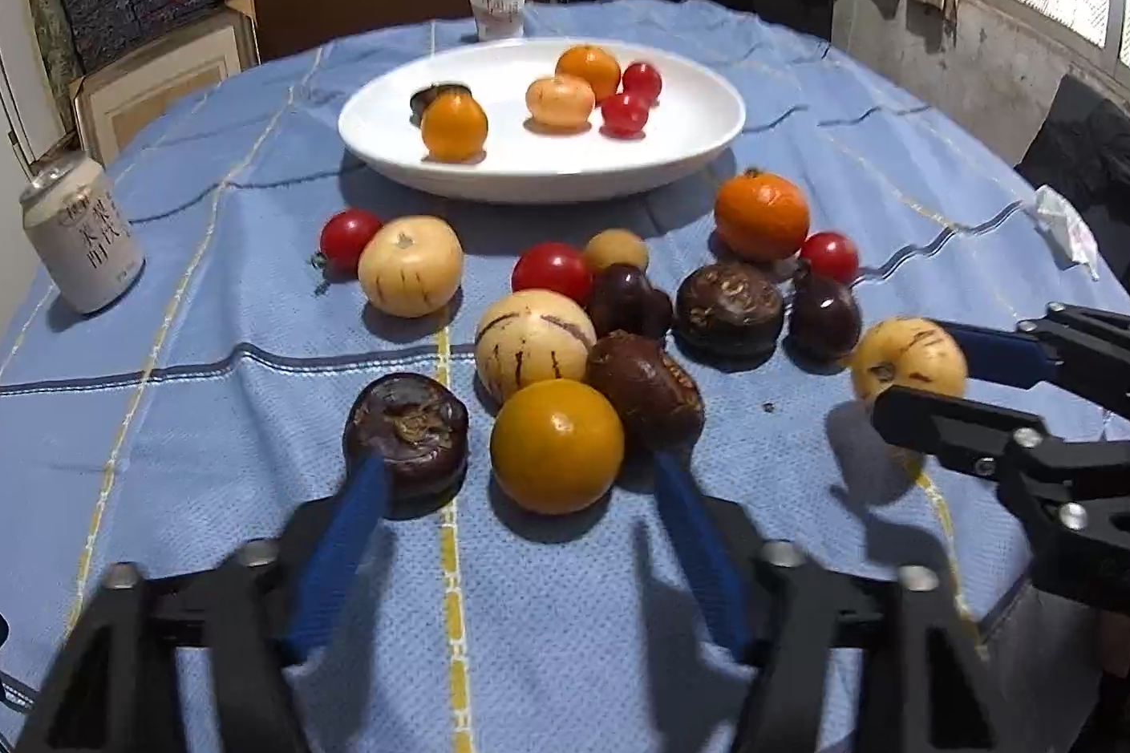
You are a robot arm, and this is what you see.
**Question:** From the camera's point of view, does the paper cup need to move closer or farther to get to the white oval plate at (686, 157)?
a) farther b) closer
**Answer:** b

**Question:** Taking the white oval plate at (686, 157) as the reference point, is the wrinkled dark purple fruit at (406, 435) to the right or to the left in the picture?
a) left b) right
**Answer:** a

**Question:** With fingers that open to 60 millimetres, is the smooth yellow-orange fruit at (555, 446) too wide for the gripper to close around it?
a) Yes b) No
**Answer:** b

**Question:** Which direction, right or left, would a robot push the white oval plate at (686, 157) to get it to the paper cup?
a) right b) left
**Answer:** b

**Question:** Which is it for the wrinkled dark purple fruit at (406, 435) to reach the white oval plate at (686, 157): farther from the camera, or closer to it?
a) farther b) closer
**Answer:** a

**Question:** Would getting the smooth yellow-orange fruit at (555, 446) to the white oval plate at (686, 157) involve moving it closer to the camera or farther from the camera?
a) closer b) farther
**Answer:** b

